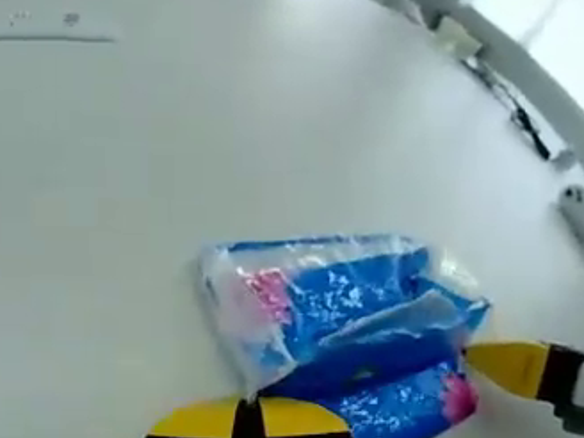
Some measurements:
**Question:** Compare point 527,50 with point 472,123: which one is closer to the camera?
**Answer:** point 472,123

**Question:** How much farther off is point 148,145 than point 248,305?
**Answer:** ~2.1 inches

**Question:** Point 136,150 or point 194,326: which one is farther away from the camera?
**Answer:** point 136,150

